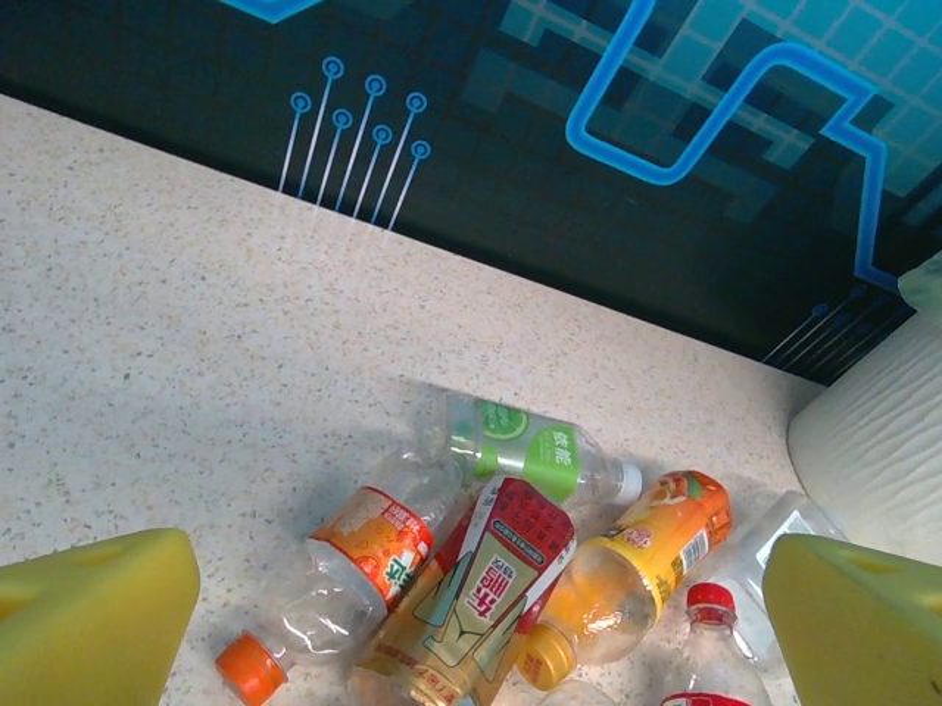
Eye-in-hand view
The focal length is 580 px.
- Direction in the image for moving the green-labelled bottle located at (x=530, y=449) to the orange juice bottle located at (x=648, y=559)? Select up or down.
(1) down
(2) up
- (1)
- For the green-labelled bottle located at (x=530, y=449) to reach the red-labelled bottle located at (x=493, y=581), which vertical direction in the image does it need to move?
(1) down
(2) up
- (1)
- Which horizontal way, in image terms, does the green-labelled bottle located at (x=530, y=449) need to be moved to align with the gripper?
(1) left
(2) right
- (1)
